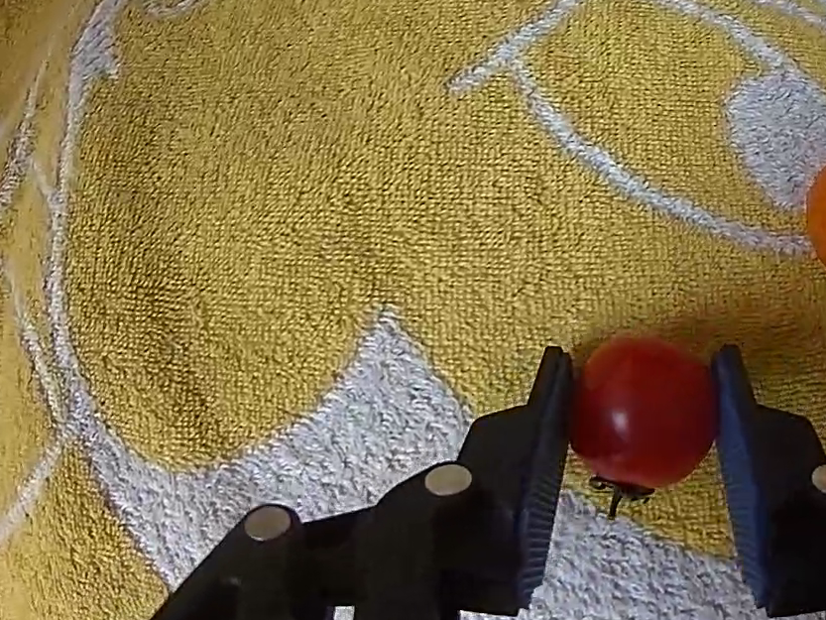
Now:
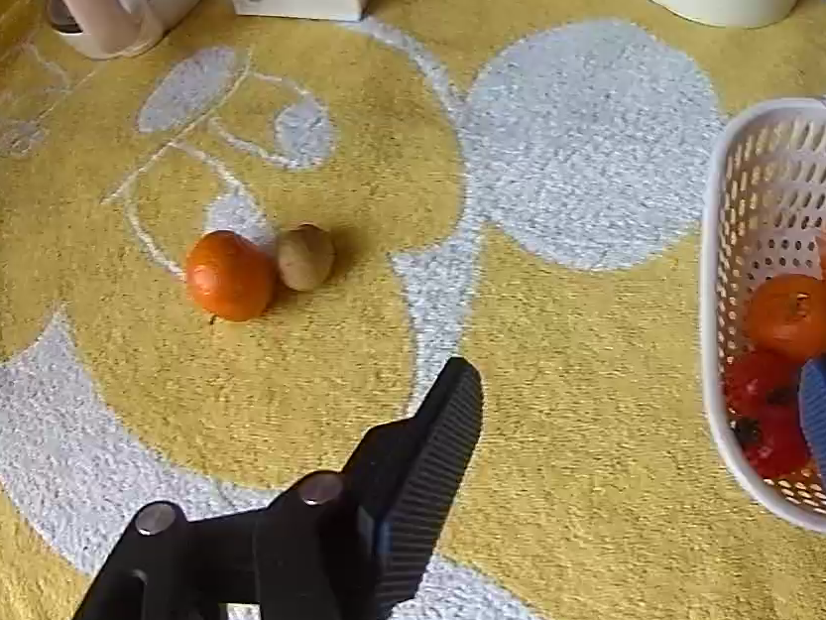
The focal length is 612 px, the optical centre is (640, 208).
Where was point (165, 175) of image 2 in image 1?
[609, 35]
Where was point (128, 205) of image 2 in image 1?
[531, 91]
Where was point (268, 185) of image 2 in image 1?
out of view
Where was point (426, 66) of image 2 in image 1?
out of view
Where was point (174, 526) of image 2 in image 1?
on the gripper
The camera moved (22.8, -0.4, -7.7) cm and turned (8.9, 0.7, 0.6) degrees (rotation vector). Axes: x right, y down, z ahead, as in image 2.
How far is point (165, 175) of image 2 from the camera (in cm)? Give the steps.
In image 1: (609, 35)
Lens distortion: too large to triangulate
Depth by eye ≈ 23.9 cm
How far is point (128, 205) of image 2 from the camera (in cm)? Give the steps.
In image 1: (531, 91)
Lens distortion: too large to triangulate
Depth by eye ≈ 22.7 cm
